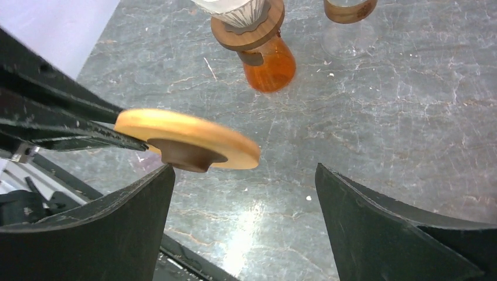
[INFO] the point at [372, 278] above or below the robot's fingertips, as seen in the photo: below
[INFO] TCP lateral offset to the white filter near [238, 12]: left 6 millimeters
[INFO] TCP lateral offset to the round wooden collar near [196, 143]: left 34 millimeters
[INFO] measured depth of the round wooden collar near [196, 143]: 176 millimeters
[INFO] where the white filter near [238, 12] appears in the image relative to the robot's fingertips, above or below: above
